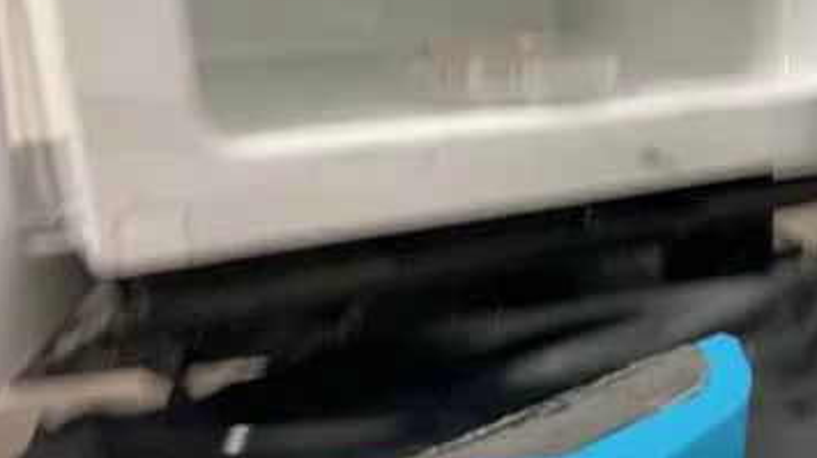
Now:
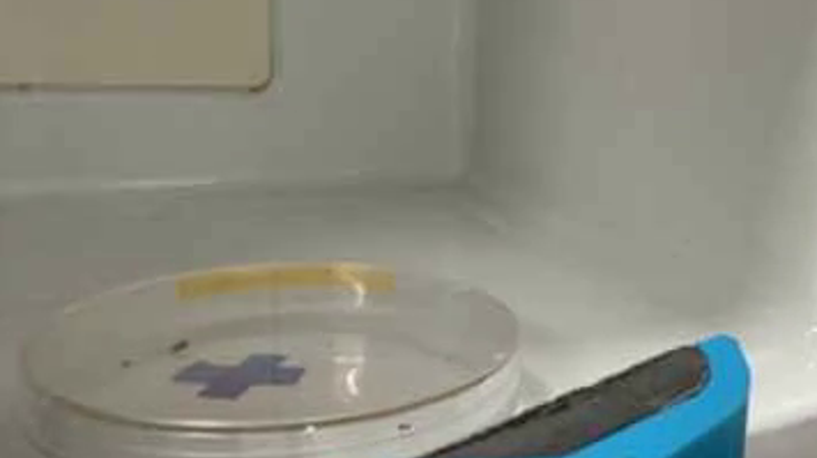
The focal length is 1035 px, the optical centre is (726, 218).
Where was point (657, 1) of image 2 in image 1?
out of view
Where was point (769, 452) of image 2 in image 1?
[753, 118]
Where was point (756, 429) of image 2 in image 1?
[744, 104]
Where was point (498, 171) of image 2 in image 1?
[579, 29]
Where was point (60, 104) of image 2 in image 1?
out of view
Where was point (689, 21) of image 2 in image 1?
out of view
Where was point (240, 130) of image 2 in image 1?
[414, 10]
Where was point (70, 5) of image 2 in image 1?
out of view
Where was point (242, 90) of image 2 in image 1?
out of view
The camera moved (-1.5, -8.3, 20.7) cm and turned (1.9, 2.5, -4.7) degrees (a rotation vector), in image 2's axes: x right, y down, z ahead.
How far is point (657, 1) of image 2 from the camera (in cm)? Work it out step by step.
Match in image 1: out of view, so can't triangulate
Depth ≈ 33.9 cm
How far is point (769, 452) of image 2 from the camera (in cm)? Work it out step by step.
Match in image 1: (753, 118)
Lens distortion: small
Without the rotation = (753, 118) rotated by (-1.9, -2.5, 4.7) degrees = (715, 153)
Disparity in y = 153 - 452 = -299 px
Pixels from centre = 153 - 218 = -65 px
Depth = (focal length * move down - pixels from centre * move ahead) / disparity = (1035 * (-8.3) - (-65) * 20.7) / (-299) = (-8590.5 - (-1345.5)) / (-299) = -7245 / (-299) = 24.2 cm
